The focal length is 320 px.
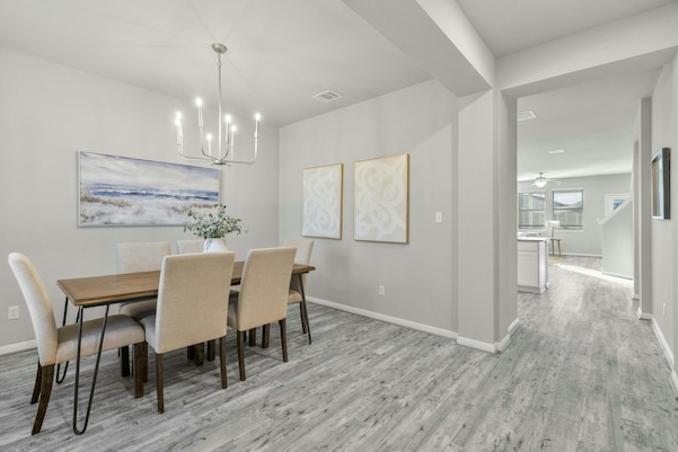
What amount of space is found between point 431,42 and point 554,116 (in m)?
3.24

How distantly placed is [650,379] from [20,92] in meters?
5.69

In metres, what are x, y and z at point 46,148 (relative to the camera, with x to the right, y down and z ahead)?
(-2.75, -0.73, 3.01)

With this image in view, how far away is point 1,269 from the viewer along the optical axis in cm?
281

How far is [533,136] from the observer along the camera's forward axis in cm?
543

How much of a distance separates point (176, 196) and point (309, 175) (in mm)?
1744

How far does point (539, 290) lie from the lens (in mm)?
5069

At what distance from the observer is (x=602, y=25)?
2357mm

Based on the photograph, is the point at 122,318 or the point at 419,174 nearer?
the point at 122,318

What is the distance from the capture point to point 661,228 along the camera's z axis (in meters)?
2.98

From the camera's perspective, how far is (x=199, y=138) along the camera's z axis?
4078mm

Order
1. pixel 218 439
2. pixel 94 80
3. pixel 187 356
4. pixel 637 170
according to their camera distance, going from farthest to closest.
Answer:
1. pixel 637 170
2. pixel 94 80
3. pixel 187 356
4. pixel 218 439

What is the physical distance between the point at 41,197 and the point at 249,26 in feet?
8.21

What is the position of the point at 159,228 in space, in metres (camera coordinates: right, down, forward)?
(-2.11, 0.03, 3.76)

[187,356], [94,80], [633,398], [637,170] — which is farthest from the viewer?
[637,170]

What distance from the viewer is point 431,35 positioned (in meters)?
2.07

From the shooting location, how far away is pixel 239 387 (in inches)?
89.3

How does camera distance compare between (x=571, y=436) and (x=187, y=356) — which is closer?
(x=571, y=436)

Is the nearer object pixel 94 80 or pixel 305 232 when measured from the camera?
pixel 94 80

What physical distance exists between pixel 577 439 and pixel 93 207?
170 inches

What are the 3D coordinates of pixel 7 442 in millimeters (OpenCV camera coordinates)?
(-1750, 1143, 1681)

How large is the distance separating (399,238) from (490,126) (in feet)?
4.73

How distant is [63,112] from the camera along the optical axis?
310cm
